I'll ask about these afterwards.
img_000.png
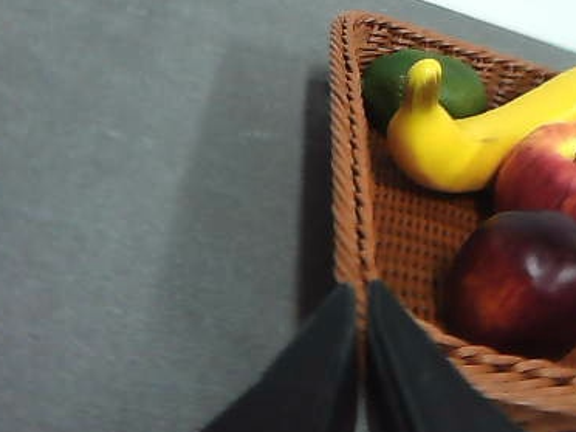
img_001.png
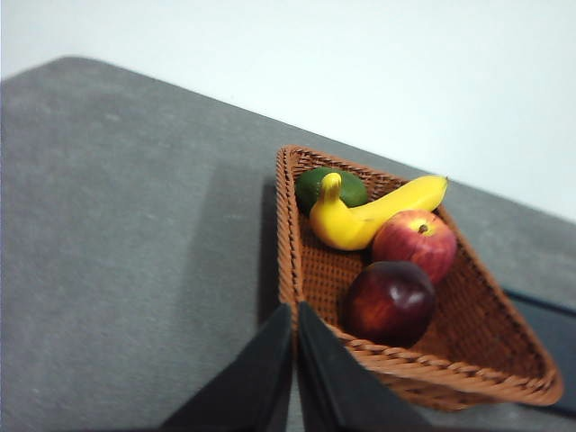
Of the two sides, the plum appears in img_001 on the right.
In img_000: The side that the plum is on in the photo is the right.
